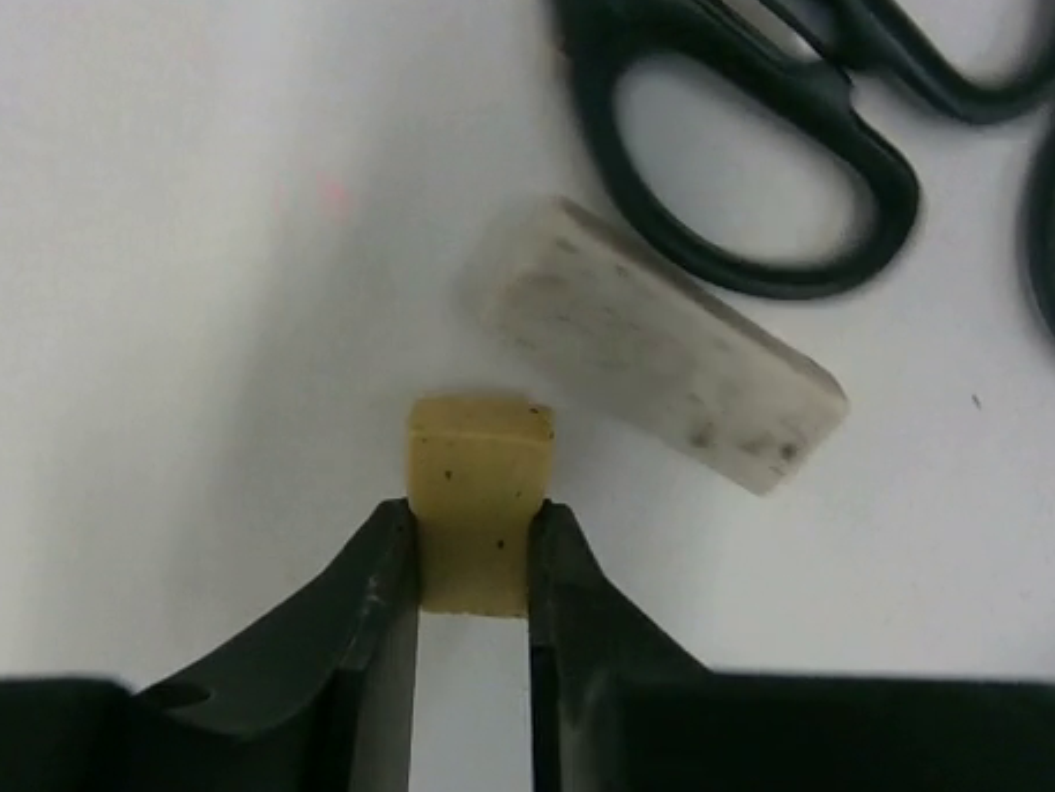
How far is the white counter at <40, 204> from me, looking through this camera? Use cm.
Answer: Maybe 13.3 cm.
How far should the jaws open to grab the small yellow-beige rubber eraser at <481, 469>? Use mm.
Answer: Something like 20 mm.
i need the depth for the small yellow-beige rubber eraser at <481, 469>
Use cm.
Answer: The depth is 13.4 cm.
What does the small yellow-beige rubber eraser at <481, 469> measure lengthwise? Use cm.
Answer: 3.5 cm.
